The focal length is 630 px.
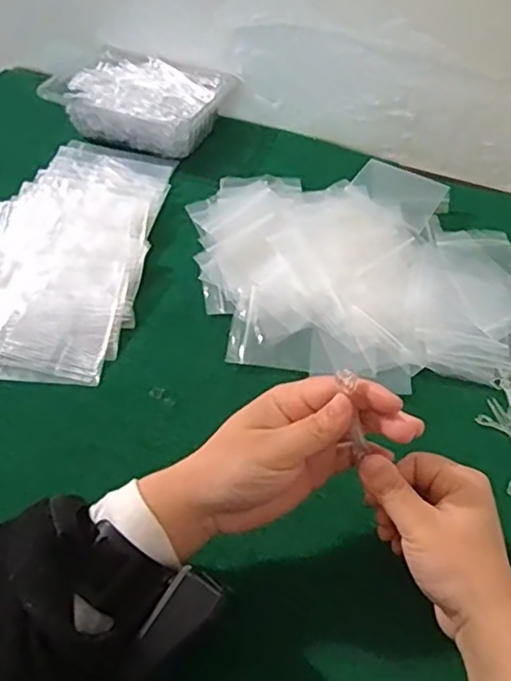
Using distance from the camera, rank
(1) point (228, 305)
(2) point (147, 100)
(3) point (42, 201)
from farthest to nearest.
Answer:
(2) point (147, 100) → (3) point (42, 201) → (1) point (228, 305)

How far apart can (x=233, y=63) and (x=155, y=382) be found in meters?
0.388

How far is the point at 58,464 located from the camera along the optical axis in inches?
17.92

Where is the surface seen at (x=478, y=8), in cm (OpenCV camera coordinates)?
(21.0, -31.1, 58.4)

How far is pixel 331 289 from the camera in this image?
1.796ft

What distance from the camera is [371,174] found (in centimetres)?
61.7

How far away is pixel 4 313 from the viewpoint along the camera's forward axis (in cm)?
53.5

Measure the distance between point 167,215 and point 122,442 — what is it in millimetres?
252

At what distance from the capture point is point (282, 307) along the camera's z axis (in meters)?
0.539

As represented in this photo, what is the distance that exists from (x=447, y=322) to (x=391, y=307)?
0.050 meters

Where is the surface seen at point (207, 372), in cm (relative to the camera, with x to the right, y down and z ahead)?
(-3.6, 2.6, 50.6)

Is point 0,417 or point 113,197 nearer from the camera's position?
point 0,417

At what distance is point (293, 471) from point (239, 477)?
3.0cm

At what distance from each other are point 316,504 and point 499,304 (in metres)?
0.249

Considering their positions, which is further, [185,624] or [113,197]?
[113,197]

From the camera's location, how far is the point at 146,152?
696 millimetres

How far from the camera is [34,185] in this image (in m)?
0.631

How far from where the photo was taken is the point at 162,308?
1.832 feet

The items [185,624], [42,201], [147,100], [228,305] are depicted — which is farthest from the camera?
[147,100]

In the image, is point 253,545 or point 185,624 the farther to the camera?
point 253,545

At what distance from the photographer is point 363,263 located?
1.836 feet

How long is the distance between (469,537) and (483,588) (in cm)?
2.6

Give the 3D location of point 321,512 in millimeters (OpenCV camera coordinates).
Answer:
(45, 118, 424)
